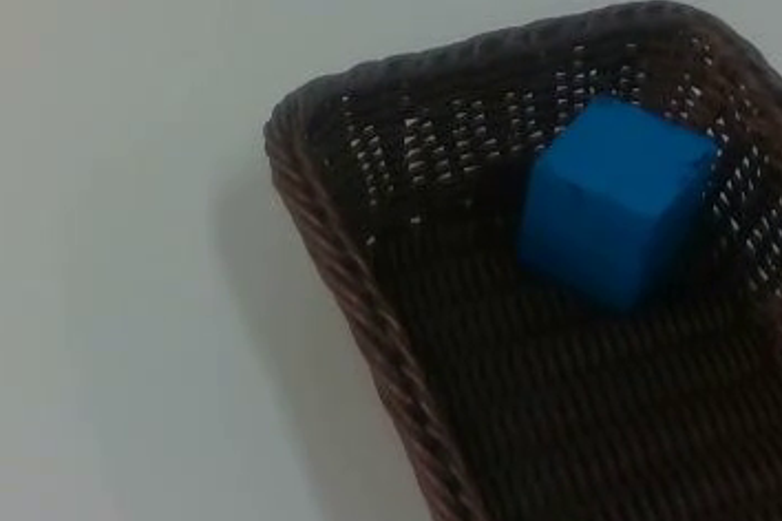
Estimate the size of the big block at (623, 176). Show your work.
Real size ≈ 7.1 cm
Edges: (573, 292), (651, 114)
Size in pixels = √((651 - 573)² + (292 - 114)²) = 194 px
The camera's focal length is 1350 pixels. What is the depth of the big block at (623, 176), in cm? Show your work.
Distance = focal length × real size / size in pixels = 1350 × 7.1 / 194 = 49.4 cm
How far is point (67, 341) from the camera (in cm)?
51.6
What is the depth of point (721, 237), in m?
0.529
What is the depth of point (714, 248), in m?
0.531
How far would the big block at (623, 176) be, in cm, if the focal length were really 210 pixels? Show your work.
Distance = focal length × real size / size in pixels = 210 × 7.1 / 194 = 7.7 cm
